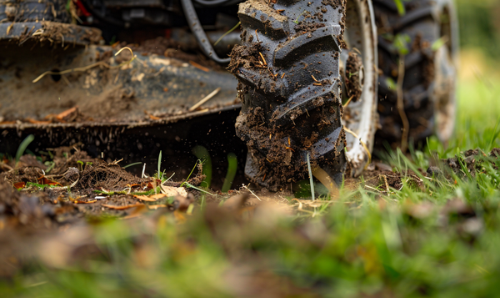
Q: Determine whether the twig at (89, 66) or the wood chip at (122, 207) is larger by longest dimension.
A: I'd go with the twig.
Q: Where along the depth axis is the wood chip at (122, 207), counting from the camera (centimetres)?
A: 67 centimetres, roughly.
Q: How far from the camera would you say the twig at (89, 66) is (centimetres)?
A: About 100 centimetres from the camera.
